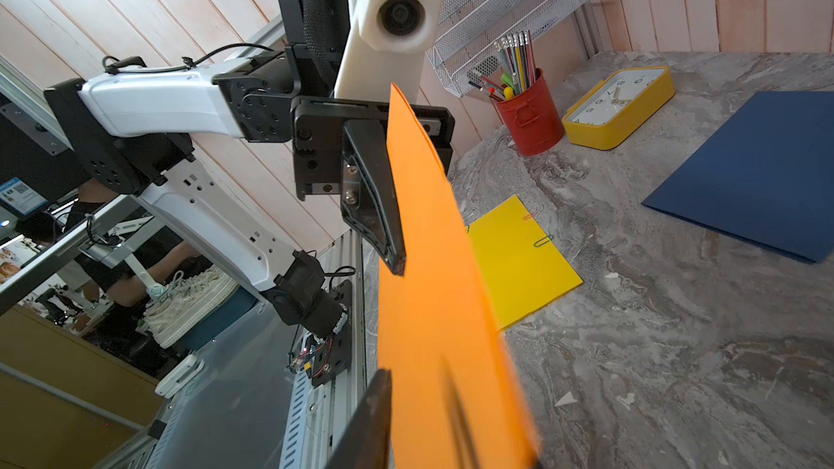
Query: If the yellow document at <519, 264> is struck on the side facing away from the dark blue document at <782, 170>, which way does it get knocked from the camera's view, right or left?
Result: Right.
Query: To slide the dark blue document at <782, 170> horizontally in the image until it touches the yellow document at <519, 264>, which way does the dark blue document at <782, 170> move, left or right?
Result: Left.
